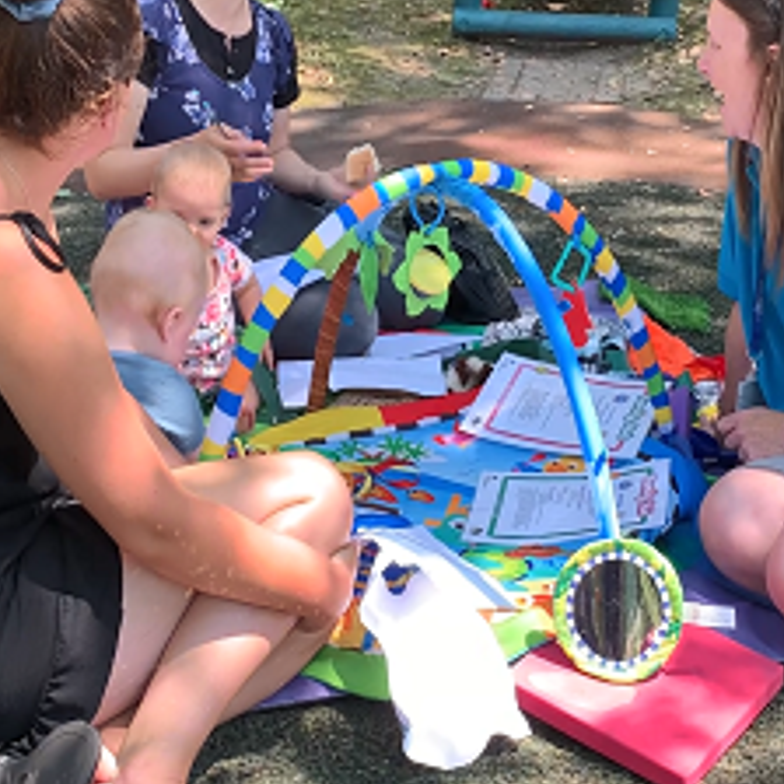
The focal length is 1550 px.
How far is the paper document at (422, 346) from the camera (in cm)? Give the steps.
Edge pixels: (371, 346), (472, 341)
Real size ≈ 26.4 cm
Size in the image = √((472 - 371)² + (346 - 341)²) = 101 px
Distance = focal length × real size / size in the image = 1550 × 26.4 / 101 = 405.1 cm
